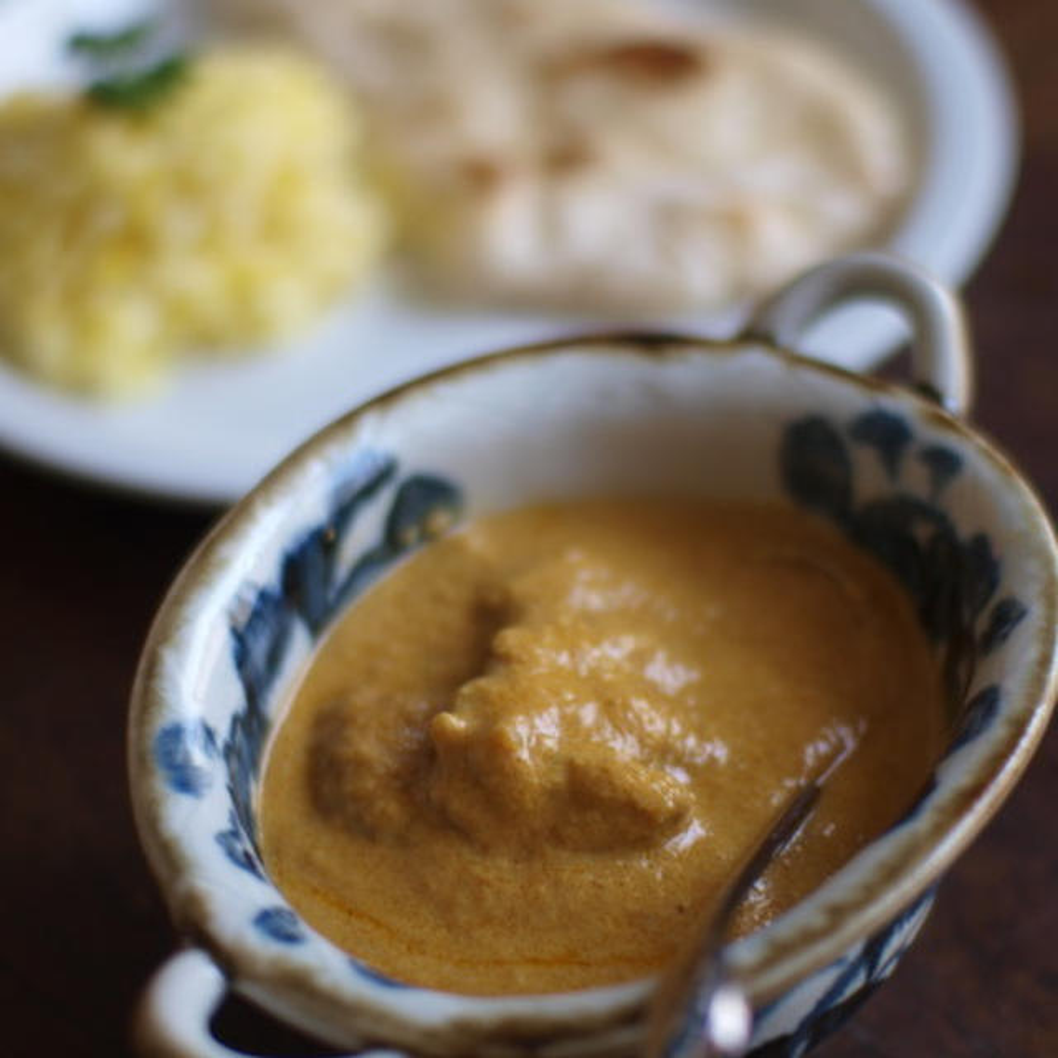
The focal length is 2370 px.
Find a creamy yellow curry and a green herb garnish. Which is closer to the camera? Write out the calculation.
Creamy yellow curry: at (594, 738), depth ~ 33.7 cm
Green herb garnish: at (139, 85), depth ~ 57.3 cm
Compare the depths: 33.7 < 57.3
Answer: creamy yellow curry
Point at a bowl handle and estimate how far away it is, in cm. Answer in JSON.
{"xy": [895, 288], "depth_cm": 38.2}
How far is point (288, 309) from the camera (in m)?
0.552
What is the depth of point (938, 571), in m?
0.357
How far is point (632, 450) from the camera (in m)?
0.387
